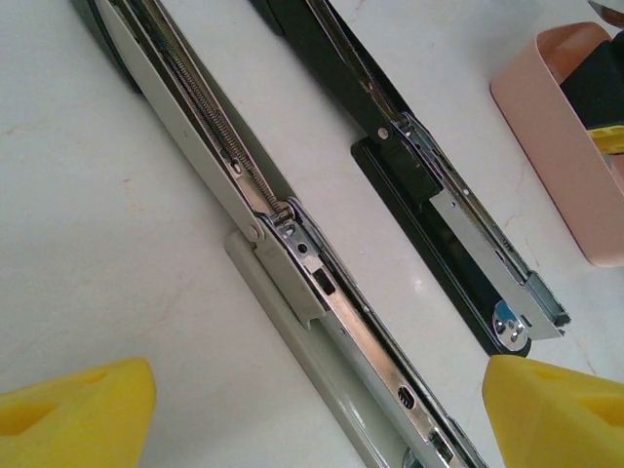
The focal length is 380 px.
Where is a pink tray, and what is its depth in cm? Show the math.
Pixel: (586, 189)
Endpoints: (546, 32), (569, 229)
Size in pixels = sqrt((569 - 546)^2 + (229 - 32)^2) = 198 px
Physical size: about 14.5 cm
Depth = focal length * physical size / size in pixels = 380 * 14.5 / 198 = 27.8 cm
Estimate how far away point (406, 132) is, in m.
0.195
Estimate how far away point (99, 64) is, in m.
0.164
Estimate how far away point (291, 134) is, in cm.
19.7
